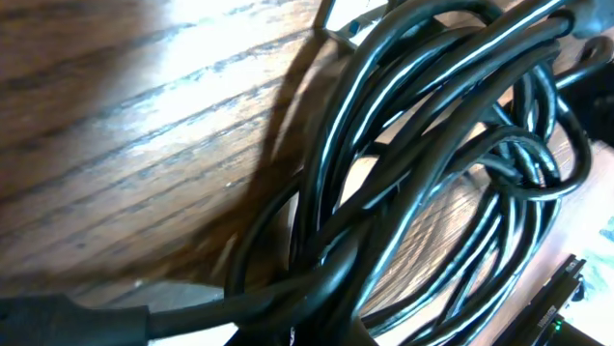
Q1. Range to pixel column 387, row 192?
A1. 2.4 in

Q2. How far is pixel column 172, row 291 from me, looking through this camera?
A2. 3.0 in

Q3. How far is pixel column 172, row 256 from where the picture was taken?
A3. 2.8 in

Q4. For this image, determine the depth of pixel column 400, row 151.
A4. 2.6 in

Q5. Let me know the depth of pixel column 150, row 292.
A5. 2.8 in

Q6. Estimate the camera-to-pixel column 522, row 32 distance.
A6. 2.8 in

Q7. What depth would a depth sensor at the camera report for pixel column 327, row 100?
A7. 3.1 in

